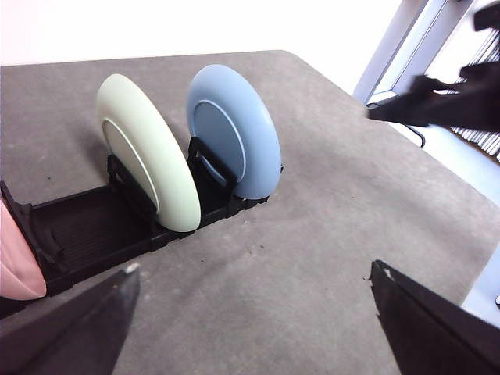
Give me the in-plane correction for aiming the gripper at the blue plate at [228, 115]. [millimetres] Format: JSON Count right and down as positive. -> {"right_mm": -34, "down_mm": -3}
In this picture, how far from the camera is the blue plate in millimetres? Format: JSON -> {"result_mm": 428}
